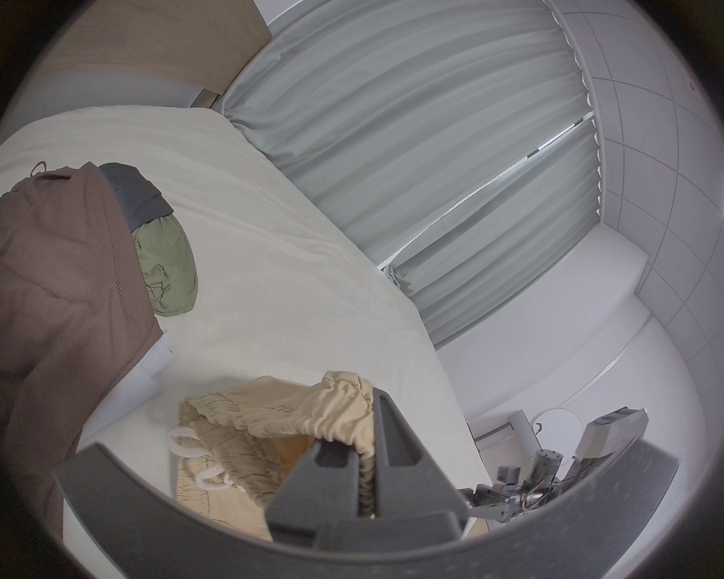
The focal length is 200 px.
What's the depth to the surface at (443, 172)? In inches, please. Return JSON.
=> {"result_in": 40.5}
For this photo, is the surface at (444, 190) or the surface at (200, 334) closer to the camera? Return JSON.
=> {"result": "surface at (200, 334)"}
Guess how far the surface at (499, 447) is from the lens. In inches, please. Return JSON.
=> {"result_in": 59.1}
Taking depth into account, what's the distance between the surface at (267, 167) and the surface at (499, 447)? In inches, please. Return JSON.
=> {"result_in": 123.7}
